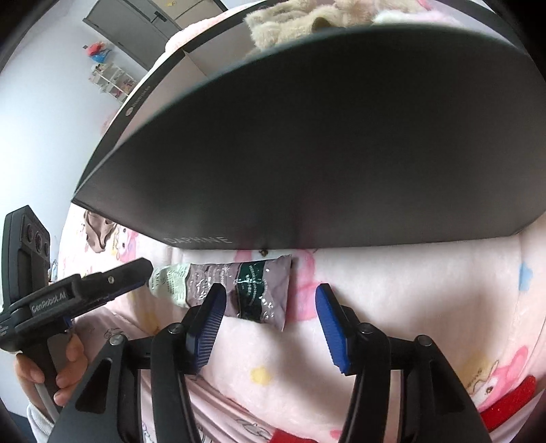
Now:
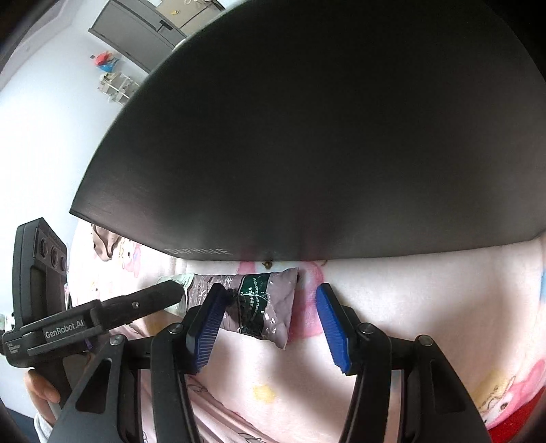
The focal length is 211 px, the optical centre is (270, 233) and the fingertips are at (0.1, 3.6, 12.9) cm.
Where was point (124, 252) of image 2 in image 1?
[118, 243]
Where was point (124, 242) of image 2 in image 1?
[118, 233]
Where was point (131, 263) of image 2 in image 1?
[126, 254]
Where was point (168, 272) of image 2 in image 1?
[164, 262]
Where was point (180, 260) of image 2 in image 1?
[177, 251]
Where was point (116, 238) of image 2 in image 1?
[109, 229]
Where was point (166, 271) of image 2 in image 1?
[161, 260]
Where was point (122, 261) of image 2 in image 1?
[117, 252]
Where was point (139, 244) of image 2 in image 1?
[136, 234]
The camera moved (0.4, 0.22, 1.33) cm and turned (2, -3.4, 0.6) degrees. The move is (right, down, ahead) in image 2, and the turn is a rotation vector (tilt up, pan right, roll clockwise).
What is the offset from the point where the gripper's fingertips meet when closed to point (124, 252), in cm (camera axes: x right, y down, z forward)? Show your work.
Same point in image 1: (118, 243)
Lens distortion: too large to triangulate
Depth ≈ 21.7 cm
Right of the camera ≈ -18.3 cm
Down from the camera ≈ 2.4 cm
From the fingertips = (right, down, depth) - fingertips = (-18.3, 2.4, 21.7) - (0.1, 3.6, 12.9) = (-18.4, -1.2, 8.8) cm
Is that point where the fingertips would close? no
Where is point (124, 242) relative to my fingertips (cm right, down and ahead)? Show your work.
Same point in image 1: (118, 233)
Lens distortion: too large to triangulate
Depth ≈ 22.3 cm
Right of the camera ≈ -18.6 cm
Down from the camera ≈ 1.2 cm
From the fingertips = (right, down, depth) - fingertips = (-18.6, 1.2, 22.3) - (0.1, 3.6, 12.9) = (-18.7, -2.4, 9.4) cm
Is that point where the fingertips would close? no
